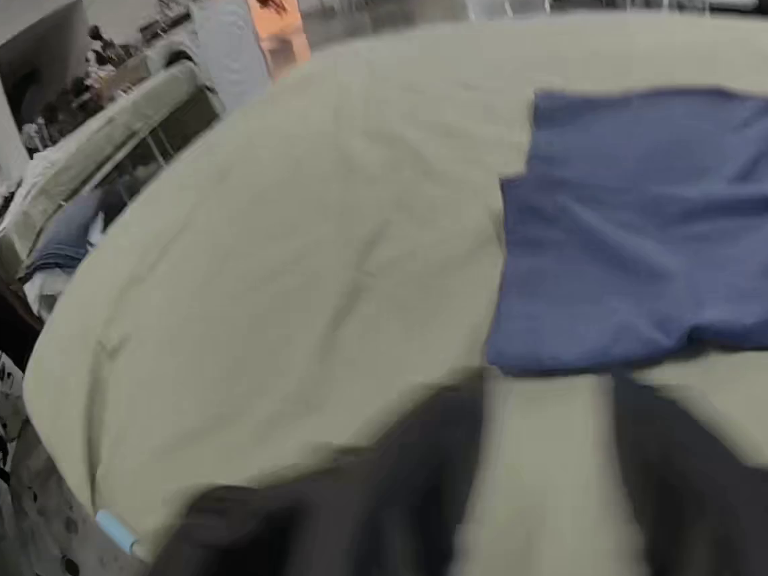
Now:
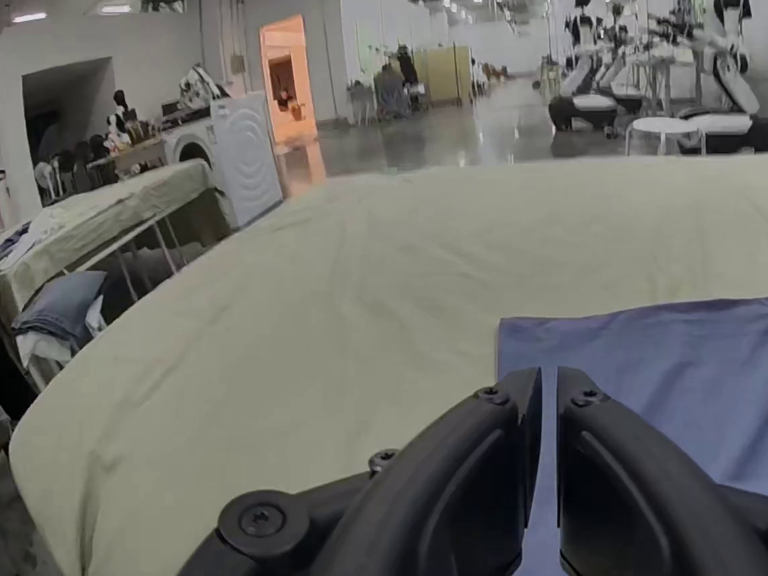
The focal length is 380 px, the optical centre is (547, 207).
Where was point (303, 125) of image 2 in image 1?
[287, 19]
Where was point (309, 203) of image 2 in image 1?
[302, 73]
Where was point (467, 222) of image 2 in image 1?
[470, 60]
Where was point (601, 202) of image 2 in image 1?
[607, 42]
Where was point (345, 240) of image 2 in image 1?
[345, 90]
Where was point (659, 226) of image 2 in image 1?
[668, 61]
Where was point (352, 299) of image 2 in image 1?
[358, 134]
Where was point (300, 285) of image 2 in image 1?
[303, 133]
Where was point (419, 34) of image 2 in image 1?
out of view
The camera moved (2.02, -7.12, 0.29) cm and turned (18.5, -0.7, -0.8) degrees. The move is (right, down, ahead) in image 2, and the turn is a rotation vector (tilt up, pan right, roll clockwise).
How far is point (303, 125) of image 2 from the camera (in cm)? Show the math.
Match in image 1: (287, 19)
Lens distortion: too large to triangulate
Estimated depth ~ 659.9 cm
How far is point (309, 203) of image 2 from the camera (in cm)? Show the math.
Match in image 1: (302, 73)
Lens distortion: too large to triangulate
Estimated depth ~ 85.5 cm
